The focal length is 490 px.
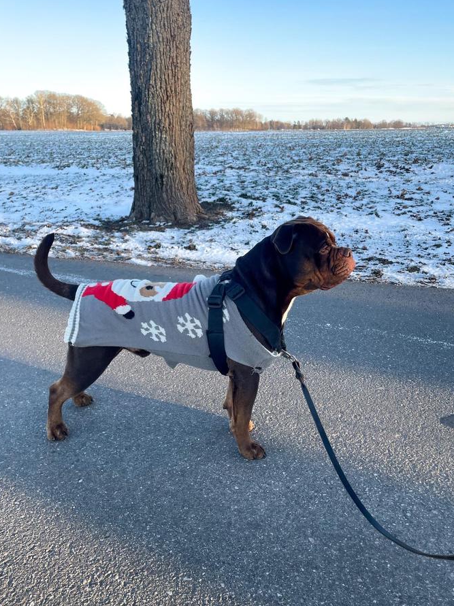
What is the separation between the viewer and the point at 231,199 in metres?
11.1

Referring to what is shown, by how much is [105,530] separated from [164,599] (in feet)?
1.65

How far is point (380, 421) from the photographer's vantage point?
10.6 feet

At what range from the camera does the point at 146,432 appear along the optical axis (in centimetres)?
320

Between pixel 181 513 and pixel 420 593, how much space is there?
114 centimetres

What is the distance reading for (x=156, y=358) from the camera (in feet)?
13.9

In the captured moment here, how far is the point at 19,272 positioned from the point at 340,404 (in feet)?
16.3

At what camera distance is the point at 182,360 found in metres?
2.93

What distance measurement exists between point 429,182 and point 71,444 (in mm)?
12043

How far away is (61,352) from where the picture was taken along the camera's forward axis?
4.33 m

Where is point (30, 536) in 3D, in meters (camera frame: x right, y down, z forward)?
(-0.93, 1.11, 2.37)

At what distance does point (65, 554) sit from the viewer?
2.27 metres

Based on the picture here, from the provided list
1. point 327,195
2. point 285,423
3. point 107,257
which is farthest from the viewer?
point 327,195

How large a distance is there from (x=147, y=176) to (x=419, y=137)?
24830 millimetres

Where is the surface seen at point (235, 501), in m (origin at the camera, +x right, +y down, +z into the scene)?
(0.04, 1.03, 2.58)

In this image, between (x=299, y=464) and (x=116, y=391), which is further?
(x=116, y=391)

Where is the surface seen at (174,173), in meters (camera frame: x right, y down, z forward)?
(-0.98, -2.42, 9.13)

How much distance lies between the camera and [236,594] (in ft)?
6.72

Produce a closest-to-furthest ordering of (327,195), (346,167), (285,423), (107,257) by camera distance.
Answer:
(285,423), (107,257), (327,195), (346,167)

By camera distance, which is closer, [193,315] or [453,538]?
[453,538]

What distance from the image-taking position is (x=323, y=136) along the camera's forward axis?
115ft

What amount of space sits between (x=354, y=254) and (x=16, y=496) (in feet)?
19.4
